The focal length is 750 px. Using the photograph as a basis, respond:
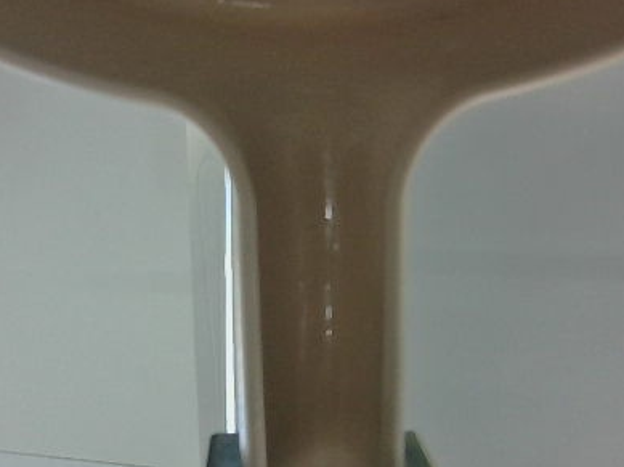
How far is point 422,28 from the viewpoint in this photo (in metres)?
0.162

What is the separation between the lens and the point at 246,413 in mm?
139

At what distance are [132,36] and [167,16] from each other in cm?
1.4

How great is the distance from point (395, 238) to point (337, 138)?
21mm

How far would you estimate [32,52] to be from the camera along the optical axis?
0.137 meters

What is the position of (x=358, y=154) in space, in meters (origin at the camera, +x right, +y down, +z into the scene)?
(0.008, -0.014, 0.138)

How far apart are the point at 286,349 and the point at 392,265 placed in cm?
2.5

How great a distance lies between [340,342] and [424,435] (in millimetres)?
449

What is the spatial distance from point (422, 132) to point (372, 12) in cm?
4.6

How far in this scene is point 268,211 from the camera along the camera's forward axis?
0.448ft

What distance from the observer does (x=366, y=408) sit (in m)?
0.139

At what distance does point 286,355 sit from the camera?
13.7 cm

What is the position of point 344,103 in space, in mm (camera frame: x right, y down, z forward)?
(6, -24, 141)

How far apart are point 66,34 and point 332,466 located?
0.324 ft

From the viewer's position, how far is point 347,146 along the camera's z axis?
13.9cm

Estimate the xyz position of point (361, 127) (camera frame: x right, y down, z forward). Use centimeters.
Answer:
(0.9, -1.9, 13.9)

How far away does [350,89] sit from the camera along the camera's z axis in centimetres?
14.2

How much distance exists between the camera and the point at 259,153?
138 millimetres
